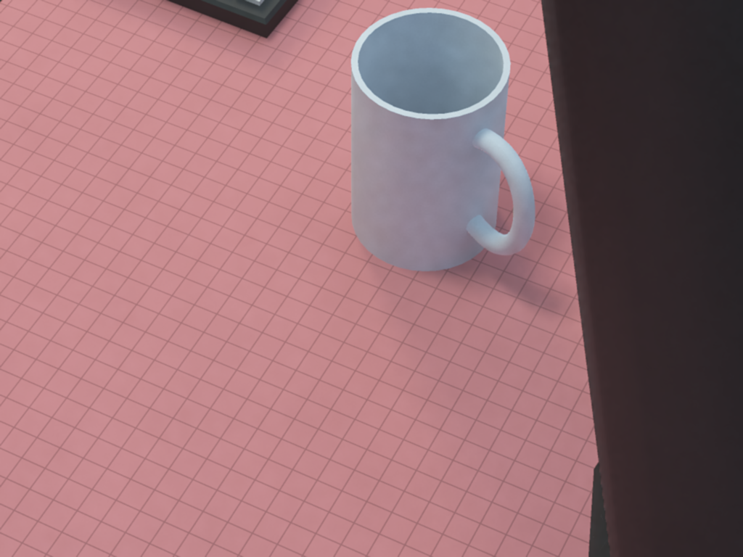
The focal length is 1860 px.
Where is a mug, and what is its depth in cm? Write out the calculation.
Position in the image: (435, 159)
Edge pixels: (407, 10), (453, 266)
Size in pixels = √((453 - 407)² + (266 - 10)²) = 260 px
Real size ≈ 12.7 cm
Depth = focal length · real size / size in pixels = 1860 · 12.7 / 260 = 90.9 cm
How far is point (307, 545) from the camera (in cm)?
80.5
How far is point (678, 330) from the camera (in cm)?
48.7
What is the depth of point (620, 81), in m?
0.426
